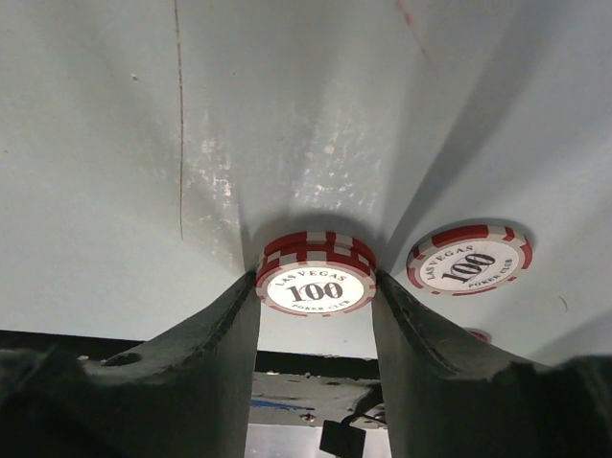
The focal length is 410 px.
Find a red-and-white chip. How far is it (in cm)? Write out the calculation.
Pixel: (473, 258)
Endpoints: (407, 272), (531, 247)
Apparent span = sqrt((531 - 407)**2 + (272 - 247)**2) = 126 px
Real span ~ 3.9 cm
Distance from the camera = focal length * real span / apparent span = 410 * 3.9 / 126 = 12.7 cm
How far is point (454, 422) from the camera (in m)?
0.058
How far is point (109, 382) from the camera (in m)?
0.044
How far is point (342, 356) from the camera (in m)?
0.217
